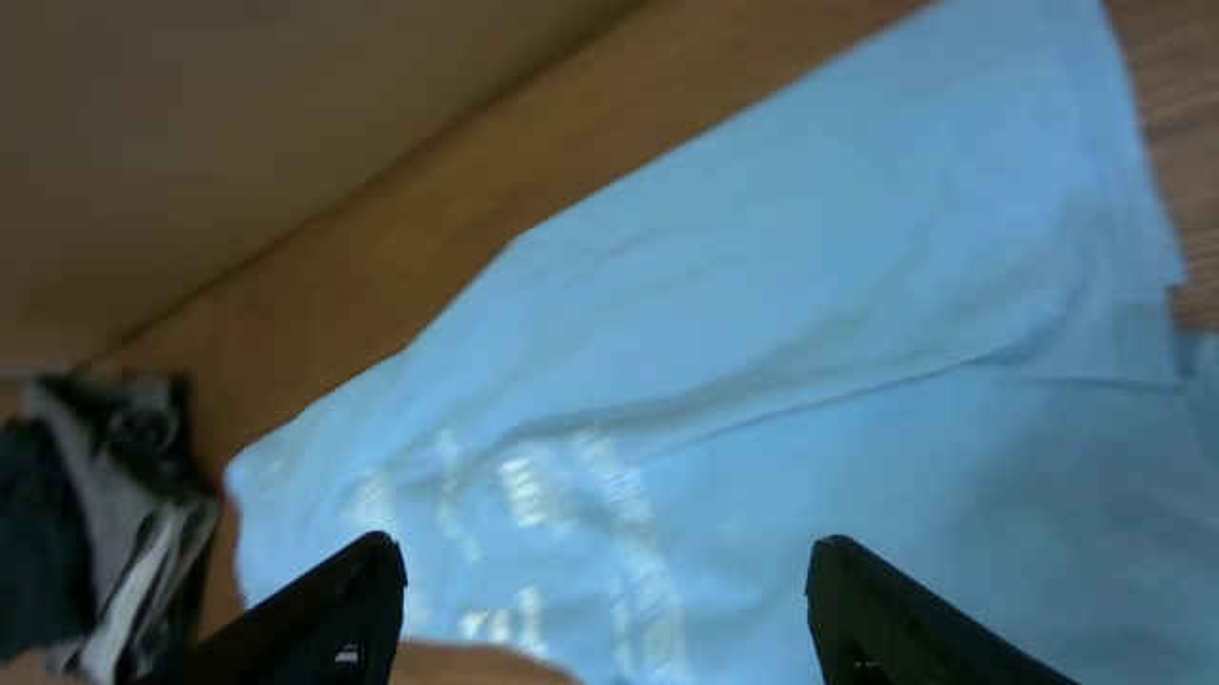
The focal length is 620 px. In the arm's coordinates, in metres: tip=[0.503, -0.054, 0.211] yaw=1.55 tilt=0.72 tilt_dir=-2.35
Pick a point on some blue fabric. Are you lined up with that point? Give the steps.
Blue fabric: at (827, 335)
Spot straight below the gripper: (864, 437)
Offset right in the image: about -0.015 m
Offset up in the image: about 0.046 m
Image right, in the arm's axes = (cos(yaw), sin(yaw)) = (cos(1.55), sin(1.55)) = (0.021, 1.000)
Image up, in the arm's axes = (-sin(yaw), cos(yaw)) = (-1.000, 0.021)
Move = offset right * image right + offset up * image up = -0.015 * (0.021, 1.000) + 0.046 * (-1.000, 0.021) = (-0.046, -0.014) m
Target = tip + move = (0.503, -0.054) + (-0.046, -0.014) = (0.457, -0.068) m
Length of the move = sqrt((-0.046)^2 + (-0.014)^2) = 0.048 m
Lined up (within 0.02 m)? 0.048 >= 0.02, so no
